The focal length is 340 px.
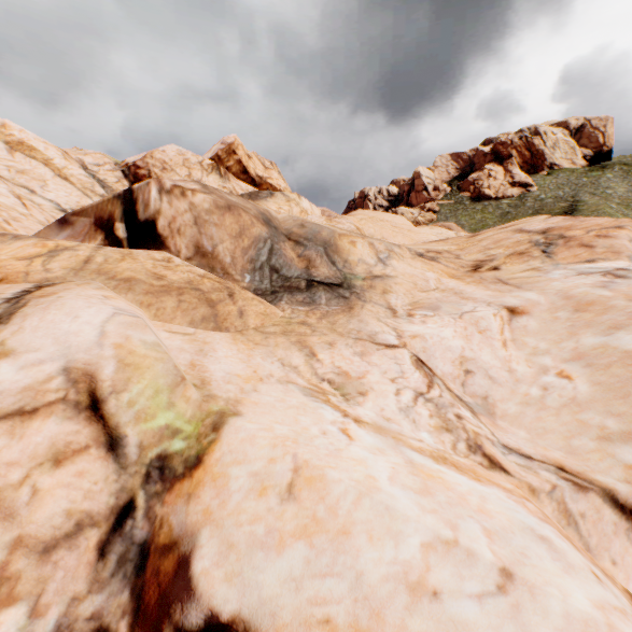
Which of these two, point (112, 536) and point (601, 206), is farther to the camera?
point (601, 206)

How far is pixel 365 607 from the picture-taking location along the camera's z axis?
10.1ft

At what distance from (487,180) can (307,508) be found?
8775 centimetres

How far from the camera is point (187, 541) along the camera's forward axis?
3876mm

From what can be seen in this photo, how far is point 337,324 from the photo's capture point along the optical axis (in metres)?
8.90

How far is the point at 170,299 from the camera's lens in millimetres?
8380

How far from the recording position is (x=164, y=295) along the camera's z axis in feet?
27.6

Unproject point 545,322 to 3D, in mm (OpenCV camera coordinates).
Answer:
(5990, 170, 8923)

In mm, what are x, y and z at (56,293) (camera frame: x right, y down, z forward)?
(-4524, -393, 6068)

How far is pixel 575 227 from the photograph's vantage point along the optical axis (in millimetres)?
13521

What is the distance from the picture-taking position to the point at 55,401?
167 inches

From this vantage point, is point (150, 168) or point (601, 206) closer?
point (150, 168)

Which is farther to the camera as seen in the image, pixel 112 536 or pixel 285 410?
pixel 285 410

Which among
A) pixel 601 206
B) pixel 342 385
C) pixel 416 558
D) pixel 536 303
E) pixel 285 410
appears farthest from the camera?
pixel 601 206

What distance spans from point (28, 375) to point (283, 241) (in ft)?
27.7

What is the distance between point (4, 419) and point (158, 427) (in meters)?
1.65

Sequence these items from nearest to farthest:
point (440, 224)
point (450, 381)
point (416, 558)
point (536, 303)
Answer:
1. point (416, 558)
2. point (450, 381)
3. point (536, 303)
4. point (440, 224)

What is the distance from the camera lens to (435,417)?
609 cm

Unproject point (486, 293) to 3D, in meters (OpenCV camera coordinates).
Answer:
(5.19, -0.69, 10.45)

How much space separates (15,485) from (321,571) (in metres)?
3.41

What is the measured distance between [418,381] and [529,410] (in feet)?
7.68

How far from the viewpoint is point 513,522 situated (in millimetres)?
3810

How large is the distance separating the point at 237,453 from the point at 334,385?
271 cm
